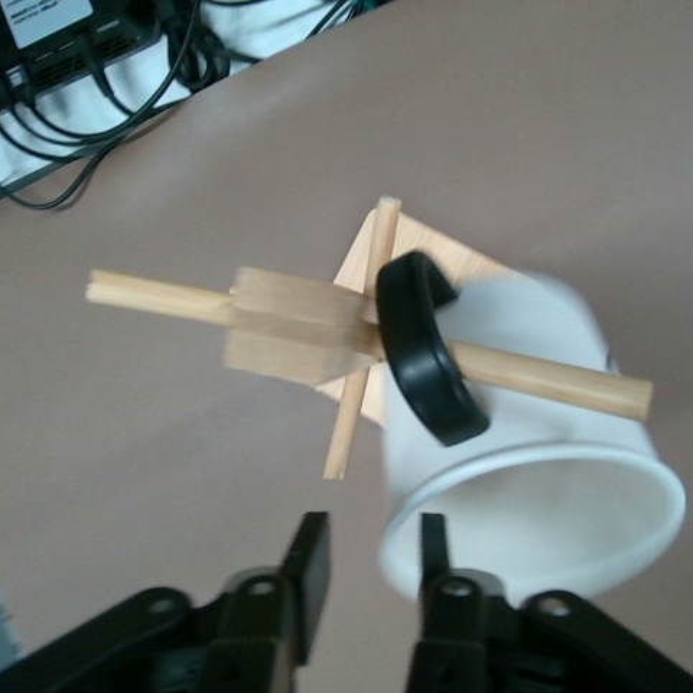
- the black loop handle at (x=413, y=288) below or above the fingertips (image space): above
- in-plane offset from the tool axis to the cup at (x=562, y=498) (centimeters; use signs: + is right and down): 7, 0
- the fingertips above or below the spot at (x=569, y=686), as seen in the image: above
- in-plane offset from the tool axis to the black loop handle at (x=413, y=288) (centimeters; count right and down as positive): 1, -8
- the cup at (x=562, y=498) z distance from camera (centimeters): 21
